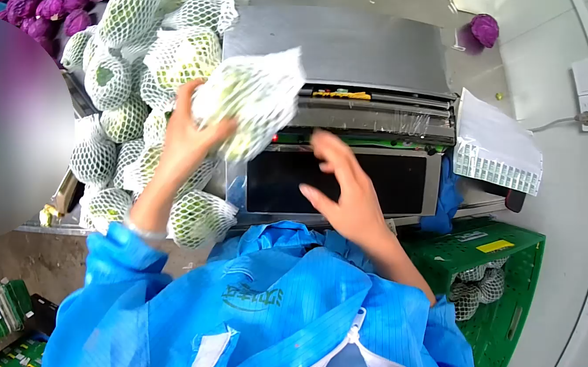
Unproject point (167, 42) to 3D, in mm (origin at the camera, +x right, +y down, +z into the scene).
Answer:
(-241, -281, 437)

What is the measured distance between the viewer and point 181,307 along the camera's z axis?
213mm

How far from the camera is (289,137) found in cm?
52.8

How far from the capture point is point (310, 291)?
216mm

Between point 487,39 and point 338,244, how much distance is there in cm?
78.2

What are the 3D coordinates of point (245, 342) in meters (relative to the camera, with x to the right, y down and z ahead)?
(-0.032, 0.119, 0.173)

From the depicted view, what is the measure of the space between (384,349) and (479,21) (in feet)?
2.940

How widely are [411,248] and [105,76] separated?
0.861 meters

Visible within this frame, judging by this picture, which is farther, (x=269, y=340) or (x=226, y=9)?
(x=226, y=9)

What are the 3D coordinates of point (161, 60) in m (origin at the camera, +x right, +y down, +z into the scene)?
(-0.252, -0.244, 0.443)

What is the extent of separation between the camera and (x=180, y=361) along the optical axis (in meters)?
0.167

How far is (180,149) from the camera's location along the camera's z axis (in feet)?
1.032

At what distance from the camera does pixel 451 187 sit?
63.3cm

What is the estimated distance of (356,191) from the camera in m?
0.330

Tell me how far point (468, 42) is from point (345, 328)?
2.931 feet

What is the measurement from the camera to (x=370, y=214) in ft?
1.111

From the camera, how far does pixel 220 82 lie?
28.5 cm

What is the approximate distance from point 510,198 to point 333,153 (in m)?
0.576

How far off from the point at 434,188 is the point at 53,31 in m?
1.267
